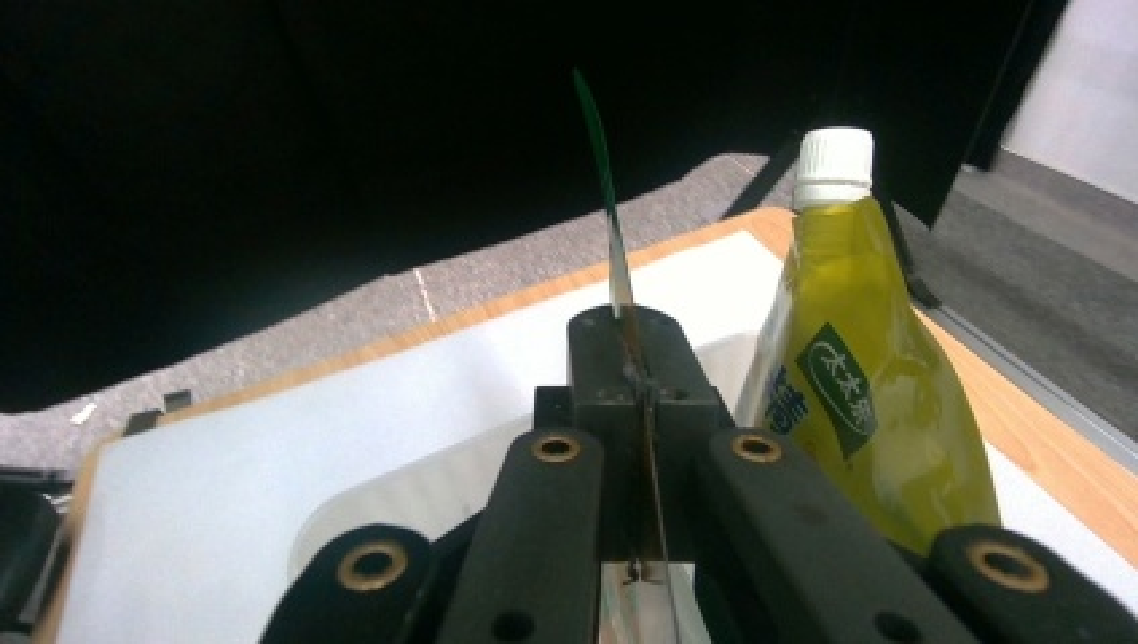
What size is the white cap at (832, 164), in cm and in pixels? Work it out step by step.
Real span ≈ 2.0 cm
Endpoints: (832, 130), (832, 202)
Span in the image = 202 - 130 = 72 px
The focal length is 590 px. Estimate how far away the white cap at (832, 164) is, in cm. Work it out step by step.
Distance from the camera = focal length * real span / span in the image = 590 * 2.0 / 72 = 16.4 cm
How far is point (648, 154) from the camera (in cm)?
137.7
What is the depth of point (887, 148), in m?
1.23
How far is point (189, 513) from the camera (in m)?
0.35
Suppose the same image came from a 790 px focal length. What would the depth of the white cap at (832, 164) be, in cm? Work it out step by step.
Distance from the camera = focal length * real span / span in the image = 790 * 2.0 / 72 = 21.9 cm
